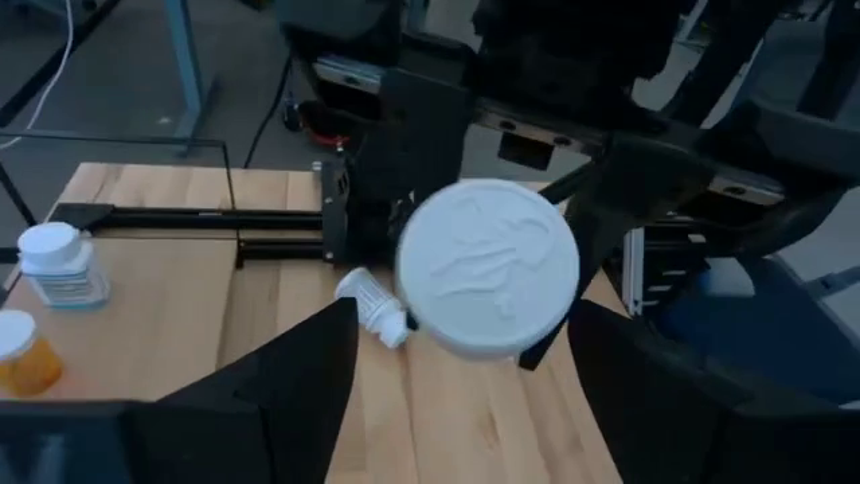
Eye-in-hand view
Between the white cap @ (488, 254) and the white-capped bottle @ (61, 269), the one more in the foreground is the white cap.
Along its longest axis, the white-capped bottle @ (61, 269) measures 9 cm.
The width across the white cap @ (488, 254) works out to 4 cm.
